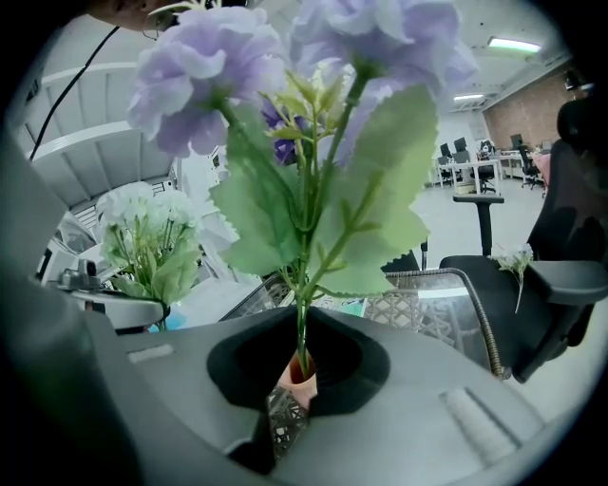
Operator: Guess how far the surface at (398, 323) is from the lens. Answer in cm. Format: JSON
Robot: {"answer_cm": 22.3}
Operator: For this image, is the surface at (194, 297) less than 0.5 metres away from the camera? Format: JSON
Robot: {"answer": false}
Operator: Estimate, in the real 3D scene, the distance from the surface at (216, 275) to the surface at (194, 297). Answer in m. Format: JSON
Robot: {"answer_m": 0.300}
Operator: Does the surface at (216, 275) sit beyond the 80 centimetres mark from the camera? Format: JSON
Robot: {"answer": true}
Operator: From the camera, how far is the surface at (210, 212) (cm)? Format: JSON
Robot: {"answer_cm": 53.0}
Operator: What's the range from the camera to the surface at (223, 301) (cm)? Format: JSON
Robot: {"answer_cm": 59.7}
